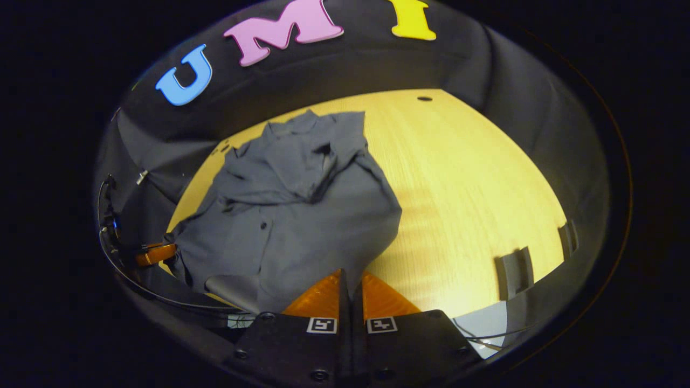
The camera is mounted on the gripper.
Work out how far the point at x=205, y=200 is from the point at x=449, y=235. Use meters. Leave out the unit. 0.574
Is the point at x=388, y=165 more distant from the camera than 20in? no
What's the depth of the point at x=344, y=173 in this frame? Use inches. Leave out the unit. 11.9
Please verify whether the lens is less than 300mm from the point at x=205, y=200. no
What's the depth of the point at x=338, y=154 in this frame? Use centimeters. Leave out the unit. 30.9
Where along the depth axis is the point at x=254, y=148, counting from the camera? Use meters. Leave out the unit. 0.498
